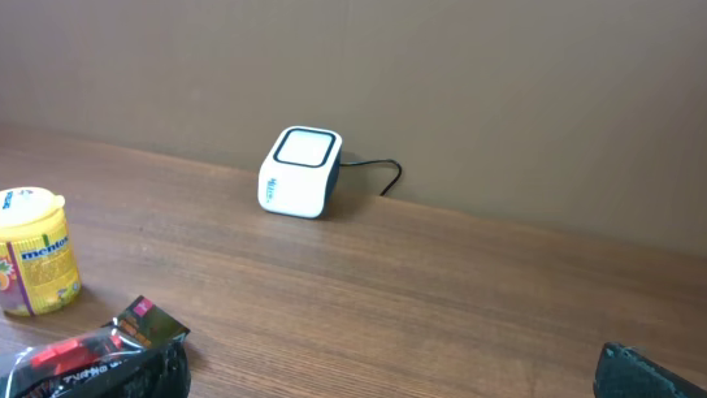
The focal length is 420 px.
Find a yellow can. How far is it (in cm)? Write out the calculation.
Pixel: (27, 259)
Edge pixels: (14, 189), (39, 313)
Size in pixels = √((39 − 14)² + (313 − 189)²) = 126 px
Actual size ≈ 10.2 cm
Distance from the camera = focal length × actual size ÷ size in pixels = 420 × 10.2 ÷ 126 = 34.0 cm
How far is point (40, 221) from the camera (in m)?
0.32
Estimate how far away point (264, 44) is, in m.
0.61
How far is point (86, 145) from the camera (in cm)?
69.6
